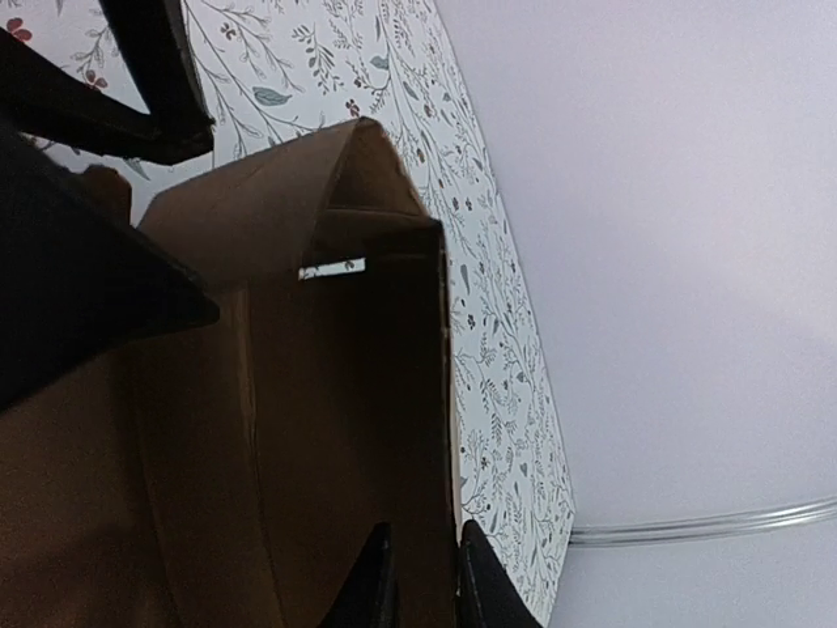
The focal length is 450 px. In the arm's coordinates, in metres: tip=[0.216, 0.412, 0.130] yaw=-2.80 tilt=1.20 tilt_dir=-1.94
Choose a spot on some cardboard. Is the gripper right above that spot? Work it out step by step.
Cardboard: pixel (294, 418)
Where the gripper would land: (182, 501)
Gap right in the image ≈ 0.019 m
Gap up in the image ≈ 0.035 m
Image right, in the arm's axes = (cos(yaw), sin(yaw)) = (cos(-2.80), sin(-2.80)) = (-0.942, -0.335)
Image up, in the arm's axes = (-sin(yaw), cos(yaw)) = (0.335, -0.942)
Move = gap right × image right + gap up × image up = 0.019 × (-0.942, -0.335) + 0.035 × (0.335, -0.942) = (-0.006, -0.039) m
Target = tip + move = (0.216, 0.412) + (-0.006, -0.039) = (0.210, 0.373) m
Distance to move = √((-0.006)² + (-0.039)²) = 0.039 m
Lined up (within 0.02 m)? 0.039 ≥ 0.02, so no
